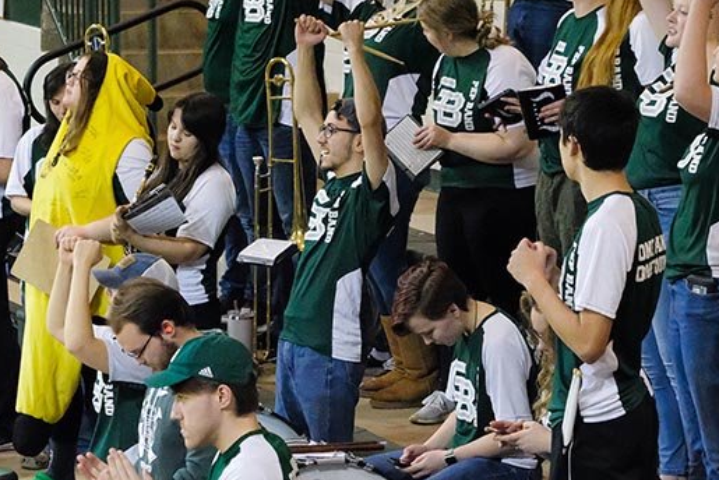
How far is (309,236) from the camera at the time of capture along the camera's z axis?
16.4m

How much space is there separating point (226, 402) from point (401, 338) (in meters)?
8.06

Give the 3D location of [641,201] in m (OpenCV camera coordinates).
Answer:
(0.80, -0.11, 11.47)

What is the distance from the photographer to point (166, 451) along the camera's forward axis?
14.0 metres

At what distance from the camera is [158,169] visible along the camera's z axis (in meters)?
17.4

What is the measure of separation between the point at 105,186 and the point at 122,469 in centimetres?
651

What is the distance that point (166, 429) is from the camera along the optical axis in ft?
45.9

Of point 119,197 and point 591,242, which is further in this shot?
point 119,197

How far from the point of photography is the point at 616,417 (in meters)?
11.5

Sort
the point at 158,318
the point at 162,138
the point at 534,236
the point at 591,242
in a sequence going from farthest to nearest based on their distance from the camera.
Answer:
1. the point at 162,138
2. the point at 534,236
3. the point at 158,318
4. the point at 591,242

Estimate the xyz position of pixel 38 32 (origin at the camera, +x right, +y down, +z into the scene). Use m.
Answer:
(-2.18, -1.40, 27.33)

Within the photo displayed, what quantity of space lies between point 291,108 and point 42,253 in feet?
12.0

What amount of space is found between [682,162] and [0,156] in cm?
735

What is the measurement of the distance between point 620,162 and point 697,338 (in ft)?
5.02

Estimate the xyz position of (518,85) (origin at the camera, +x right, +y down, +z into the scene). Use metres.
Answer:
(0.65, -0.63, 16.62)

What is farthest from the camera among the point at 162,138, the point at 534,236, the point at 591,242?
the point at 162,138

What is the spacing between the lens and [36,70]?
25.1 meters

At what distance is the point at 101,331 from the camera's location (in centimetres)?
1559

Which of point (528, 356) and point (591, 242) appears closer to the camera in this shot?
point (591, 242)

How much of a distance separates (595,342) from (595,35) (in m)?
4.64

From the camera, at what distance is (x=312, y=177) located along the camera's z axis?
2017 cm

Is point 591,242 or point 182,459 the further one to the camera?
point 182,459

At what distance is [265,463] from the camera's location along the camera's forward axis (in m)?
10.9
